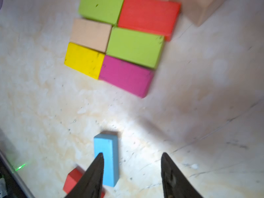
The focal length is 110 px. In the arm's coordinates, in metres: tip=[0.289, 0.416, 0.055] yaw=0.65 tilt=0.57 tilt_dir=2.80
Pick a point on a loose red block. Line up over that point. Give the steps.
Loose red block: pixel (73, 178)
Going straight down, the gripper lands at: (141, 142)
Error right in the picture ≈ -0.099 m
Error up in the picture ≈ -0.059 m
Picture right, in the arm's axes = (cos(yaw), sin(yaw)) = (cos(0.65), sin(0.65)) = (0.796, 0.605)
Picture up, in the arm's axes = (-sin(yaw), cos(yaw)) = (-0.605, 0.796)
Move = error right × picture right + error up × picture up = -0.099 × (0.796, 0.605) + (-0.059) × (-0.605, 0.796) = (-0.043, -0.107) m
New position = tip + move = (0.289, 0.416) + (-0.043, -0.107) = (0.246, 0.309) m
Distance to move = √((-0.043)² + (-0.107)²) = 0.115 m
Lined up before the move (within 0.02 m)? 0.115 ≥ 0.02, so no
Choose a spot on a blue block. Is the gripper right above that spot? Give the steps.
Blue block: pixel (108, 145)
Going straight down, the gripper lands at: (141, 142)
Error right in the picture ≈ -0.039 m
Error up in the picture ≈ -0.005 m
Picture right, in the arm's axes = (cos(yaw), sin(yaw)) = (cos(0.65), sin(0.65)) = (0.796, 0.605)
Picture up, in the arm's axes = (-sin(yaw), cos(yaw)) = (-0.605, 0.796)
Move = error right × picture right + error up × picture up = -0.039 × (0.796, 0.605) + (-0.005) × (-0.605, 0.796) = (-0.028, -0.028) m
New position = tip + move = (0.289, 0.416) + (-0.028, -0.028) = (0.261, 0.388) m
Distance to move = √((-0.028)² + (-0.028)²) = 0.040 m
Lined up (within 0.02 m)? 0.040 ≥ 0.02, so no
